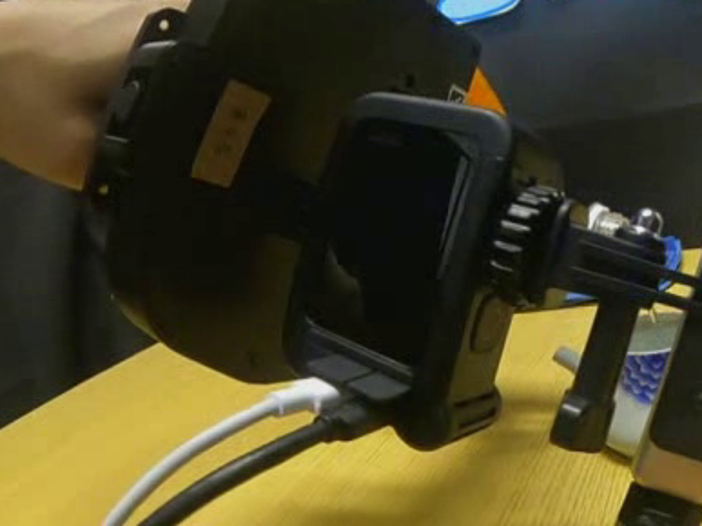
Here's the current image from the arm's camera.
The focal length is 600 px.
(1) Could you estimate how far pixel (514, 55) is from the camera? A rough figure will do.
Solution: about 26 inches
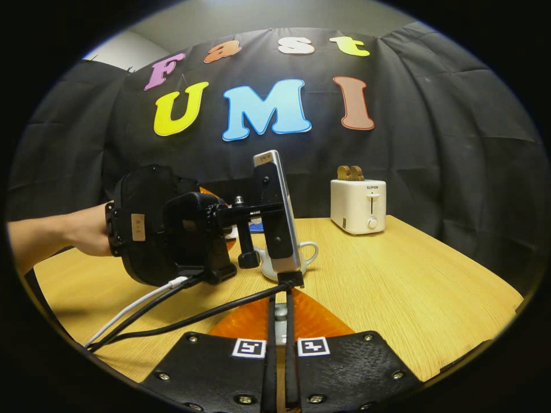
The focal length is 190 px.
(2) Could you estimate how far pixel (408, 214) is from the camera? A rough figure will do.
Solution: about 26 inches
